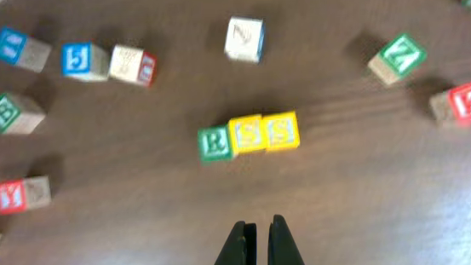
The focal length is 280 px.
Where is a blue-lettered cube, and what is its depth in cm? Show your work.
Pixel: (84, 59)
Opposite edges: (85, 43), (85, 81)
Size in the image = 81 - 43 = 38 px
Physical size ~ 4.0 cm
Distance = focal length * physical size / size in the image = 280 * 4.0 / 38 = 29.5 cm
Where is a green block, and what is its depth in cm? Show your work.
Pixel: (213, 136)
Opposite edges: (212, 128), (217, 160)
Size in the image = sqrt((217 - 212)**2 + (160 - 128)**2) = 32 px
Physical size ~ 3.0 cm
Distance = focal length * physical size / size in the image = 280 * 3.0 / 32 = 26.2 cm
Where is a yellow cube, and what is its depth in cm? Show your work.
Pixel: (279, 125)
Opposite edges: (278, 114), (284, 149)
Size in the image = sqrt((284 - 278)**2 + (149 - 114)**2) = 36 px
Physical size ~ 3.2 cm
Distance = focal length * physical size / size in the image = 280 * 3.2 / 36 = 24.9 cm
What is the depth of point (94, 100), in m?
0.302
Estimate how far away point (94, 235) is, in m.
0.297
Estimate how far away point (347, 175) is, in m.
0.271
